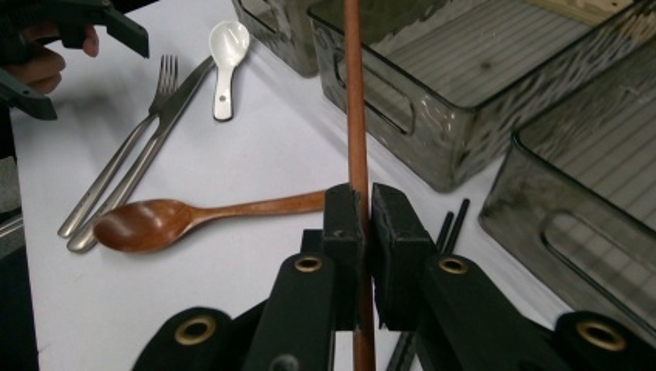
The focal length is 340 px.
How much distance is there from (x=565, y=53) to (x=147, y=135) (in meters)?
0.32

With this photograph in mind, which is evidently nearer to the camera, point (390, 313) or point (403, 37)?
point (390, 313)

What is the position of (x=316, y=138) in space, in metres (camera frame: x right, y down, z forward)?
(-0.009, -0.038, 0.275)

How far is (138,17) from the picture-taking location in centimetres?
45.0

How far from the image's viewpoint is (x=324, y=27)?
0.23 m

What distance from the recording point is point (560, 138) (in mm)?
202

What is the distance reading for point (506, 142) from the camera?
224mm

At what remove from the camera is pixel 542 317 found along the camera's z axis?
0.18 m

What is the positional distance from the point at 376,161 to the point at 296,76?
0.440 ft

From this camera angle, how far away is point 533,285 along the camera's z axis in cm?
18.5

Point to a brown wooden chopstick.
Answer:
(356, 116)

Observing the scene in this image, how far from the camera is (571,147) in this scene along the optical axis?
23.1 cm

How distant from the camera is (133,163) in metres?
0.29

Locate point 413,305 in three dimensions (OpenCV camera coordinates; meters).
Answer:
(0.019, 0.027, 0.075)

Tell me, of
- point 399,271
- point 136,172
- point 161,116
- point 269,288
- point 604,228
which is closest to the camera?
point 399,271

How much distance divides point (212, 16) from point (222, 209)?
309 millimetres

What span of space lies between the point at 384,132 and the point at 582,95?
0.12 m

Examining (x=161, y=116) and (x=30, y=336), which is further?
(x=161, y=116)
